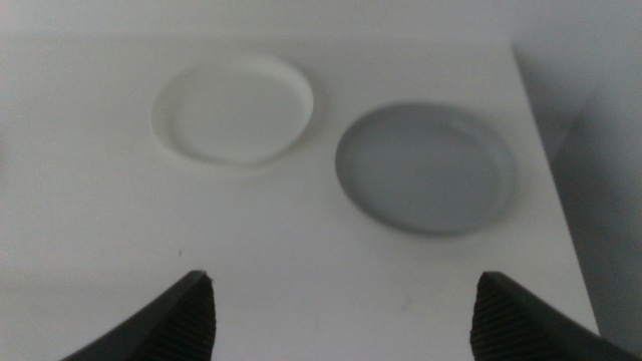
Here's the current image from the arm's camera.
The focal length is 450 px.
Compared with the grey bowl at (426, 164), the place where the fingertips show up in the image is lower.
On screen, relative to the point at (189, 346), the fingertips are higher.
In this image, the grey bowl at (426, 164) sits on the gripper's right.
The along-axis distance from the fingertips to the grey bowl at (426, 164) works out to 36.7 centimetres.
